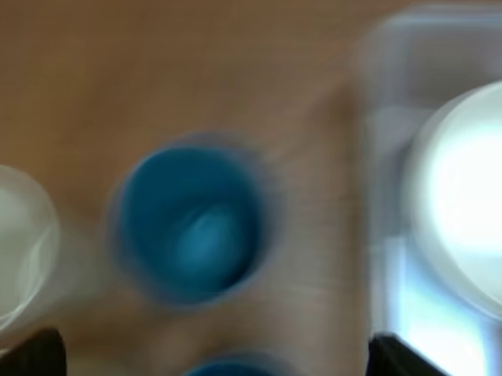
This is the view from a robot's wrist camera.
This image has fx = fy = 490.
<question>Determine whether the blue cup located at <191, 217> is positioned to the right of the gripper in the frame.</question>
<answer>no</answer>
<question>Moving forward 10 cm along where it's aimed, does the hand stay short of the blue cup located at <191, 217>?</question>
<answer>yes</answer>
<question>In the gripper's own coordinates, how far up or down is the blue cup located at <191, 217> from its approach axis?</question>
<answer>9.1 cm down</answer>
